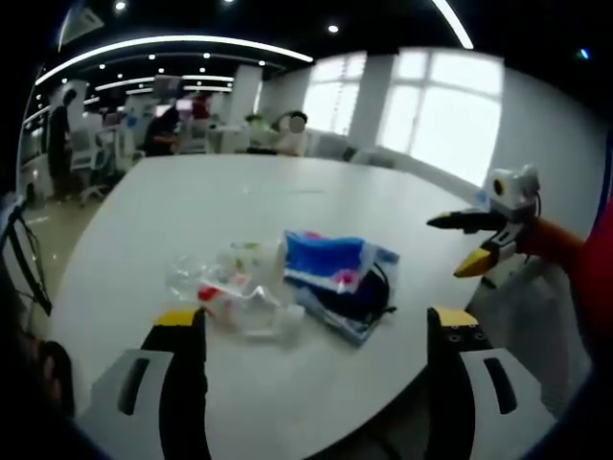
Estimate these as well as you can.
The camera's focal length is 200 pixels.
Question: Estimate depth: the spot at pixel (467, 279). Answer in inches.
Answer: approx. 14.8 inches

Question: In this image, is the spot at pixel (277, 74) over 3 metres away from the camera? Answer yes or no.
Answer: yes

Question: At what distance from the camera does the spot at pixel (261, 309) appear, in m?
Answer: approx. 0.196 metres

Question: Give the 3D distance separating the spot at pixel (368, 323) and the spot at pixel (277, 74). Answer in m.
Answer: approx. 6.585 metres

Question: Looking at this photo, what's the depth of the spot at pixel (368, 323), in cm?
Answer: approx. 23.1 centimetres

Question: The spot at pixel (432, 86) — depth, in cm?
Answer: approx. 192.0 centimetres

